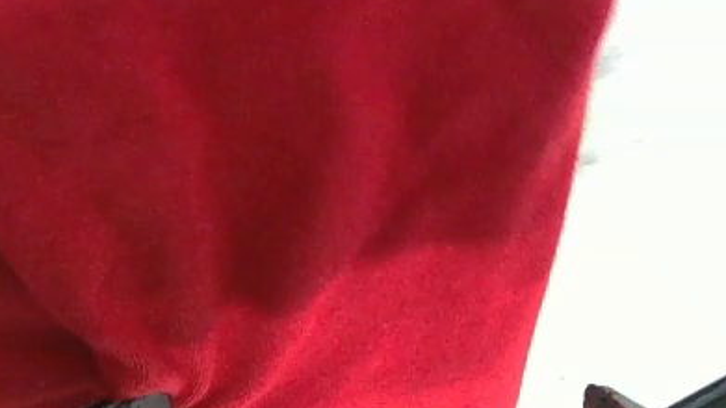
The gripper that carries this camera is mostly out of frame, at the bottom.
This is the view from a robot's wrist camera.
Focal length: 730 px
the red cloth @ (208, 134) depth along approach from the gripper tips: 0.015 m
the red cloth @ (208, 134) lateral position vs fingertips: 0.025 m to the left
